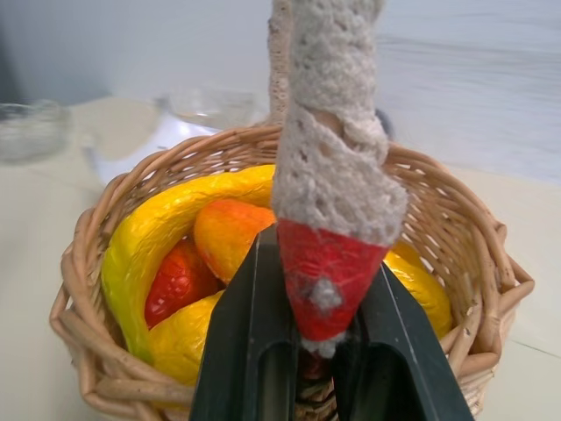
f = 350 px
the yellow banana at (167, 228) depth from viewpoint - 18.0 cm
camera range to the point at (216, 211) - 18.2 cm
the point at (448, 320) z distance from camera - 14.7 cm
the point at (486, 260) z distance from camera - 14.8 cm
